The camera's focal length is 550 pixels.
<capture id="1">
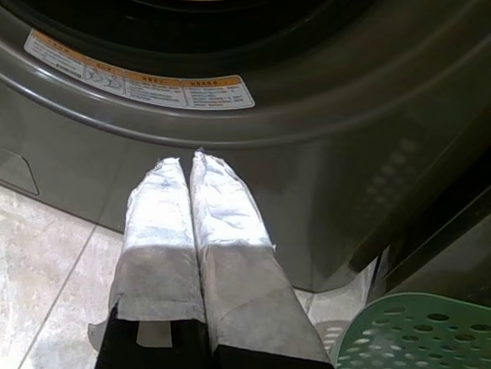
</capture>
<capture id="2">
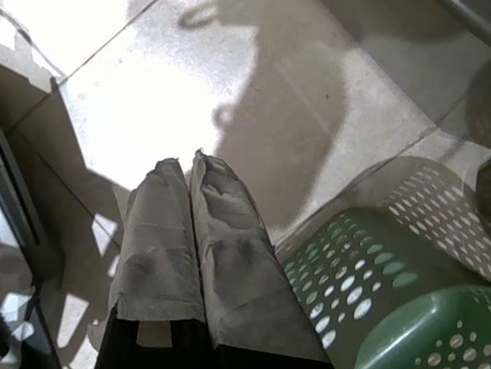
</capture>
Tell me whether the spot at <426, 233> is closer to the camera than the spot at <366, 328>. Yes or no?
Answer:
No.
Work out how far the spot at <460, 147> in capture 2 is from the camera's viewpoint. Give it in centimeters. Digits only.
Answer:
72.3
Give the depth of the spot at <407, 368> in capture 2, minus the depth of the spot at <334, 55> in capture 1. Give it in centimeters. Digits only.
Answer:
30.3
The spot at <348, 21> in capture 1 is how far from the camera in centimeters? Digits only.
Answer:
42.7
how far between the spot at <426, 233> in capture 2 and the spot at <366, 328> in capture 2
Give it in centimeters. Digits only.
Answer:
33.5
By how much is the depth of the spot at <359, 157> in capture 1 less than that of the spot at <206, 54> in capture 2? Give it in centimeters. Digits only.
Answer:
16.9
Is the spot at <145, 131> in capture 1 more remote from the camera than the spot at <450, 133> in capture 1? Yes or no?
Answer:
Yes.
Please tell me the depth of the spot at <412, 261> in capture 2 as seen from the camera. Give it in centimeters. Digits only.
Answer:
48.1
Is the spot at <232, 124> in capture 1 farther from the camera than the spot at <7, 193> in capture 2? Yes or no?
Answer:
Yes.
